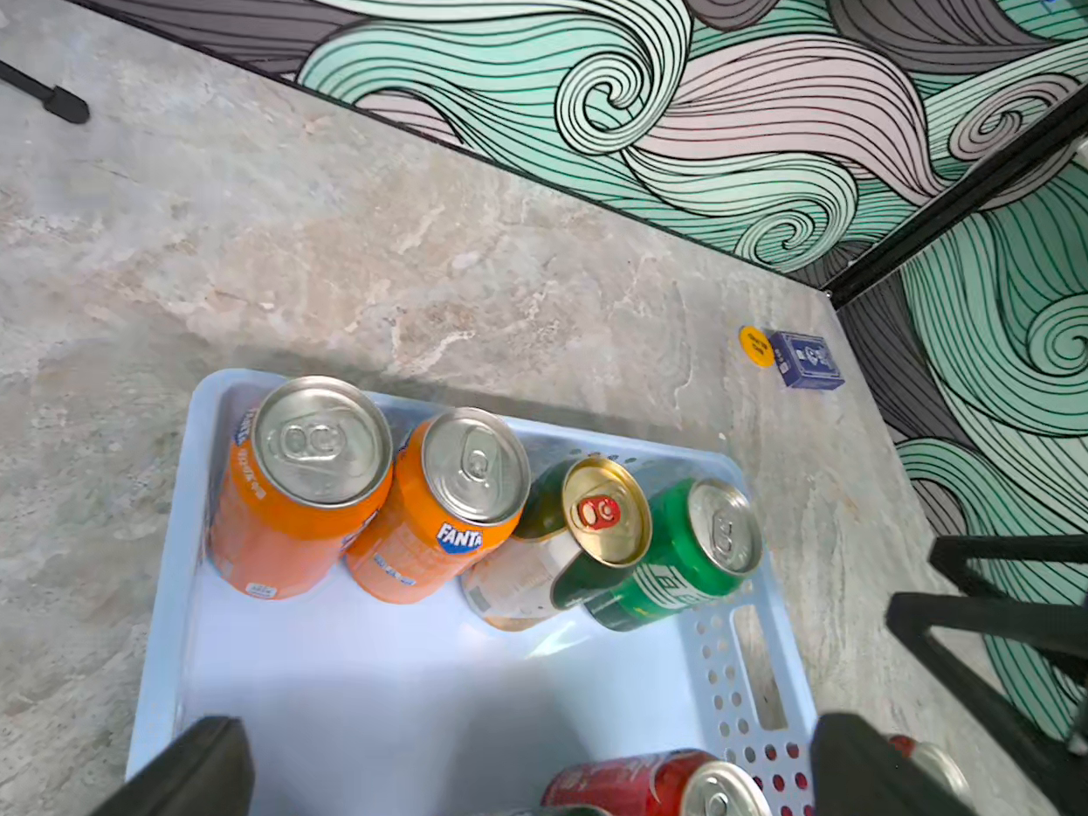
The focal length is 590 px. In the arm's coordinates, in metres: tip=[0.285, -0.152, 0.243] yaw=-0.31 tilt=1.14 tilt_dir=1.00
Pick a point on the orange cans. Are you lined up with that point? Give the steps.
Orange cans: pixel (297, 503)
Spot straight below the gripper: (278, 809)
Gap right in the image ≈ -0.032 m, ignoring height (the point only appears right of the landing spot because of the viewpoint)
Gap up in the image ≈ 0.085 m
Image right, in the arm's axes = (cos(yaw), sin(yaw)) = (cos(-0.31), sin(-0.31)) = (0.952, -0.305)
Image up, in the arm's axes = (-sin(yaw), cos(yaw)) = (0.305, 0.952)
Move = gap right × image right + gap up × image up = -0.032 × (0.952, -0.305) + 0.085 × (0.305, 0.952) = (-0.005, 0.091) m
Goal = tip + move = (0.285, -0.152) + (-0.005, 0.091) = (0.280, -0.061) m
Length of the move = √((-0.005)² + 0.091²) = 0.091 m
Lined up (within 0.02 m)? 0.091 ≥ 0.02, so no
